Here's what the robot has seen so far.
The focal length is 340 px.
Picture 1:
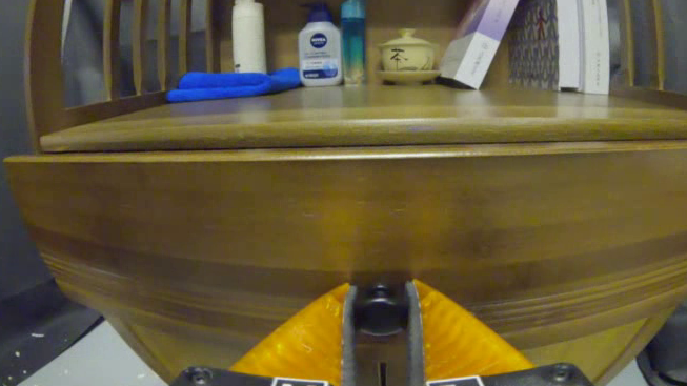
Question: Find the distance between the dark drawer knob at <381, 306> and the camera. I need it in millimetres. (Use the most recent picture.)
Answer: 128

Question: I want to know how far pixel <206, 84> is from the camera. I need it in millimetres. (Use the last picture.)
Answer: 376

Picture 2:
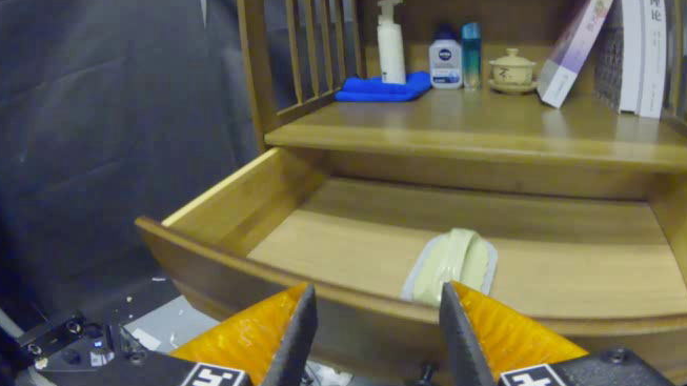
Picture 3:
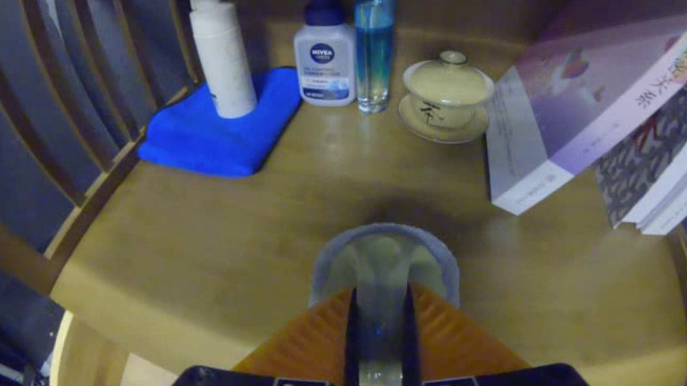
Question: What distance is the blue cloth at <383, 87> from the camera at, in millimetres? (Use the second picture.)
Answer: 532

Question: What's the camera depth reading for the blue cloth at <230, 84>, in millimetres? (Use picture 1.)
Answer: 373

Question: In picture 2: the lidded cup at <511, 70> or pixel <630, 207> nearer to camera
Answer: pixel <630, 207>

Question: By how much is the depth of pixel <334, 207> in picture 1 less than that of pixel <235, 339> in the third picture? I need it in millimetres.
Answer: 67

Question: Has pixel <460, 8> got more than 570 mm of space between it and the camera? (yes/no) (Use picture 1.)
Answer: No.

